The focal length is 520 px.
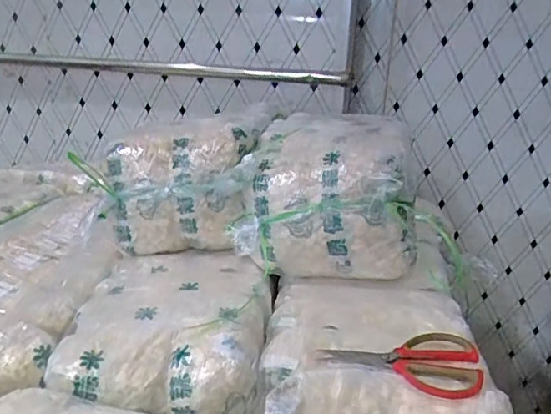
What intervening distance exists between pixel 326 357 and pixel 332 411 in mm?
82

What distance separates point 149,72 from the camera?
1.587m

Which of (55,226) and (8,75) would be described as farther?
(8,75)

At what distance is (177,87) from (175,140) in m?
0.766

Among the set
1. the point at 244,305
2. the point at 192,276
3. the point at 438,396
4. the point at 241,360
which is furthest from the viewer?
the point at 192,276

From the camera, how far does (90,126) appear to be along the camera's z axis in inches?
66.82

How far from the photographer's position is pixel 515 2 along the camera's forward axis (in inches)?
50.26

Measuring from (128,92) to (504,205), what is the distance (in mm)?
1221

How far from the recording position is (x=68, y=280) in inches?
31.89

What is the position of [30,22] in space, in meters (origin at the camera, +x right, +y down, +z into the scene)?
(-0.758, -0.569, 1.618)

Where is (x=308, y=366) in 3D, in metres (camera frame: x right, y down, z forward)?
(0.039, 0.189, 0.624)

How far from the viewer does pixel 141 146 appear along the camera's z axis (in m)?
0.867

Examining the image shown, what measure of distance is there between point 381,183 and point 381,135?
0.185m

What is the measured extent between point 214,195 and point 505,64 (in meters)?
0.960

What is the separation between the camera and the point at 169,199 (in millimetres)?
840

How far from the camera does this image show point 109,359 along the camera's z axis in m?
0.621

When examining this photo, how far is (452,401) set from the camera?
565mm

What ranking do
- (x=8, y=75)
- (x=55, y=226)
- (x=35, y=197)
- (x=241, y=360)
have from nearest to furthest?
(x=241, y=360), (x=55, y=226), (x=35, y=197), (x=8, y=75)

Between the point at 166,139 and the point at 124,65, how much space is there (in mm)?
835

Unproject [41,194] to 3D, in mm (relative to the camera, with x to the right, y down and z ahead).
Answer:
(-518, -27, 1158)

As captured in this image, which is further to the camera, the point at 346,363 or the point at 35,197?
the point at 35,197

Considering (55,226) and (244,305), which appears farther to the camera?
(55,226)

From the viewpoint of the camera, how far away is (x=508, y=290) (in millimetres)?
1703
